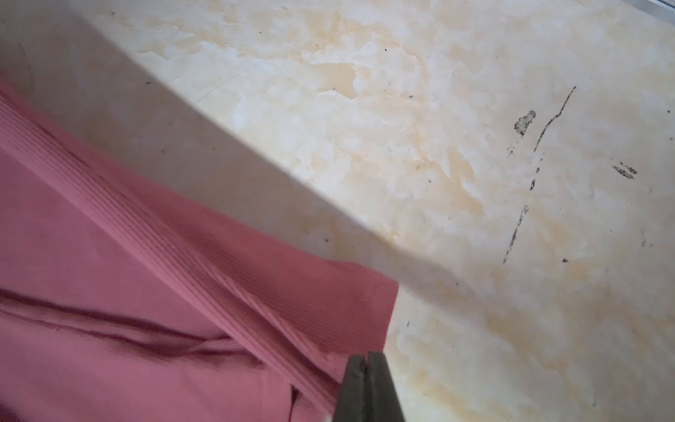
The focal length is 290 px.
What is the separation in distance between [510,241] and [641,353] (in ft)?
0.316

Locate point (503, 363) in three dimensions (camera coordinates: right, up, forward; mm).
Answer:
(101, -86, 161)

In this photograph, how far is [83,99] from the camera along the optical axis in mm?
240

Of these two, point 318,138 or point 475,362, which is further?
point 318,138

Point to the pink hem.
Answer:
[336, 319]

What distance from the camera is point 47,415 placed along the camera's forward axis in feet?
0.564

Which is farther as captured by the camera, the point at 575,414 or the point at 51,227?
the point at 51,227

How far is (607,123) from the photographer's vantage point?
193mm

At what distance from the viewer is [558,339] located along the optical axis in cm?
16.1

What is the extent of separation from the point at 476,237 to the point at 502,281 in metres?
0.031

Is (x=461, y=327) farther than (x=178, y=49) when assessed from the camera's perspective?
No

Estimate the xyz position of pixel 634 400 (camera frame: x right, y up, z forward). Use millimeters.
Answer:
(173, -104, 147)

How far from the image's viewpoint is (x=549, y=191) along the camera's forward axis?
18.5cm

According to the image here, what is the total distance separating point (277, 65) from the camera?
0.764ft

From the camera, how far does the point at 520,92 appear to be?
0.207 meters

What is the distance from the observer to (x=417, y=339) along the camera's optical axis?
0.557ft

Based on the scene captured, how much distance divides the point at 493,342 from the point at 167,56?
30.9 cm

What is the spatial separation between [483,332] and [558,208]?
0.312ft
